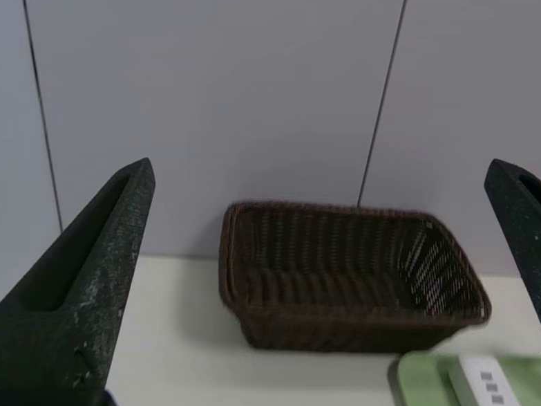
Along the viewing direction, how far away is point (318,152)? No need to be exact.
Maybe 0.56 metres.
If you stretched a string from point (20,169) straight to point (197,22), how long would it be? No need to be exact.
It's about 0.26 metres.
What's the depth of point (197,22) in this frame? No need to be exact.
Approximately 0.46 metres.
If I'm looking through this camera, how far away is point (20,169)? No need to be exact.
Approximately 0.50 metres.
